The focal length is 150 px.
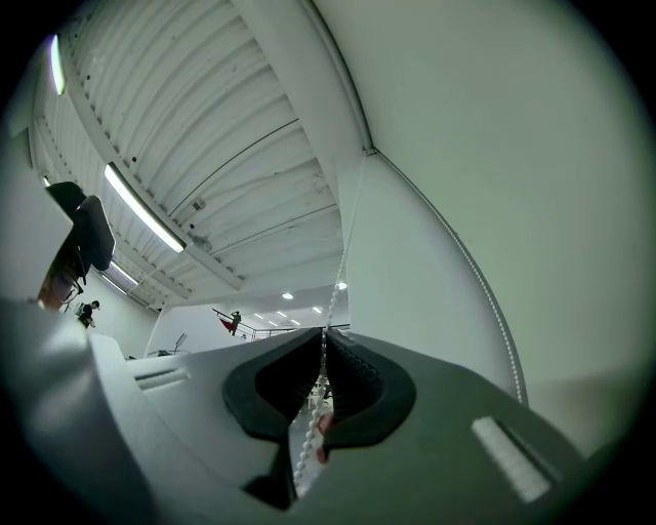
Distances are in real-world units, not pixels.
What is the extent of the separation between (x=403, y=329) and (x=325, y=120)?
0.83 meters

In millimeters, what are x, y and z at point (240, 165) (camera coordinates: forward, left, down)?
(971, 656, -682)

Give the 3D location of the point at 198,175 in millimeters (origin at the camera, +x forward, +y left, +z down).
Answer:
(986, 1091, -679)

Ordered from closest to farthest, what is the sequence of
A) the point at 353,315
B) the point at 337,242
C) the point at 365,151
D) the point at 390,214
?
the point at 353,315 < the point at 390,214 < the point at 365,151 < the point at 337,242

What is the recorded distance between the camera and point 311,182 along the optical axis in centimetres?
109.8

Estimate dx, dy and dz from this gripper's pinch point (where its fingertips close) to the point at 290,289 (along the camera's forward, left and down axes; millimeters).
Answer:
(1709, 443, 351)

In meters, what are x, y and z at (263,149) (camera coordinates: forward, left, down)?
(0.890, 0.437, -0.735)

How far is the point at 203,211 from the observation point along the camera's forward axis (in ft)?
4.15

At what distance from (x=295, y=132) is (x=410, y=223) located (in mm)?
969

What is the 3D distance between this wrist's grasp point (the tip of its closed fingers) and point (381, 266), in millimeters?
183

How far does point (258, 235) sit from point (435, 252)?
5.191 feet

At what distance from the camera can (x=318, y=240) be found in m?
1.56

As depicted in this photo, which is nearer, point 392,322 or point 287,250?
point 392,322

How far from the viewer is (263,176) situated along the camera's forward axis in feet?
3.46

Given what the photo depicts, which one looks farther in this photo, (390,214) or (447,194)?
(390,214)

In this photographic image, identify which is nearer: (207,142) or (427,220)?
(427,220)

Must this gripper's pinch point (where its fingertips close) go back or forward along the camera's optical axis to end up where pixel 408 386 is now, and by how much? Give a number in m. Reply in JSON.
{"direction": "back", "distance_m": 0.063}

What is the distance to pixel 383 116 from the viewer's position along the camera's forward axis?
32.2cm

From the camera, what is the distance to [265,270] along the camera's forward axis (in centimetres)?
197.6

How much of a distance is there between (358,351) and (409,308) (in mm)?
159

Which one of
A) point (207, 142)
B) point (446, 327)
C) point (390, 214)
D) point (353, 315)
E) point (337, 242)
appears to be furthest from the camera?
point (337, 242)

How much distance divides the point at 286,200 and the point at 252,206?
1.067 ft

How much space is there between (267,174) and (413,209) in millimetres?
1107

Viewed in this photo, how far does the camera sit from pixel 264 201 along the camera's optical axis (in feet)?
4.01

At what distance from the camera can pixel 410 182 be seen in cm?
33.5

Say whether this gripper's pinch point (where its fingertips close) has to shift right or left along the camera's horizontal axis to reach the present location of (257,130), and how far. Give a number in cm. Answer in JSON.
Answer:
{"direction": "left", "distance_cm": 44.9}

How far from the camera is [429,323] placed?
0.17 metres
